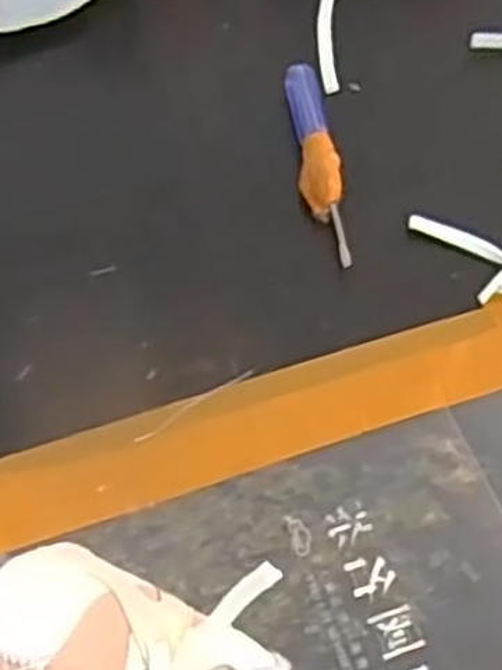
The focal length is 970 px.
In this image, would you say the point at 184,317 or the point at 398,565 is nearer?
the point at 398,565

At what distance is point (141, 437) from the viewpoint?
396mm

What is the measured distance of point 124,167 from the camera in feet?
1.59

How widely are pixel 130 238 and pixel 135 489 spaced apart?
130mm

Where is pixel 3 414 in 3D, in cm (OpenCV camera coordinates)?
(-10.3, 3.4, 41.0)

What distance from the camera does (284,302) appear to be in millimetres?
437

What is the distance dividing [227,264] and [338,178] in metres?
0.07

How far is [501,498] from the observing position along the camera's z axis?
0.38m

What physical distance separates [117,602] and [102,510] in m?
0.11

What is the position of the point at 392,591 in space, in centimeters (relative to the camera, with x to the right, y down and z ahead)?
(5.3, 9.6, 35.2)

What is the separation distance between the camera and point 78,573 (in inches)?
10.87

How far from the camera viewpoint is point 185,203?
0.47m

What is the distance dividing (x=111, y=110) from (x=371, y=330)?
0.18 m

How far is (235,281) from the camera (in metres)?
0.44

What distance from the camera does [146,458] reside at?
15.40 inches

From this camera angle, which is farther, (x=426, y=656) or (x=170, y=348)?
(x=170, y=348)

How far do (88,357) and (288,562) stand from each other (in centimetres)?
12.7

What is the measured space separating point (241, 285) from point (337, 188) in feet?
0.22

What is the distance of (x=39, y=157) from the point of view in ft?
1.62

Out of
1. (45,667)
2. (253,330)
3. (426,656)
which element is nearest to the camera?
(45,667)

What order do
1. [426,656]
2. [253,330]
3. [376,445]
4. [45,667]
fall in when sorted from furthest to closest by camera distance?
[253,330], [376,445], [426,656], [45,667]

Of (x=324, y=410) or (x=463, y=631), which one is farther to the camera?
(x=324, y=410)

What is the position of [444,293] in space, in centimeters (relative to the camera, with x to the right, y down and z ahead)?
(8.7, -1.8, 43.7)
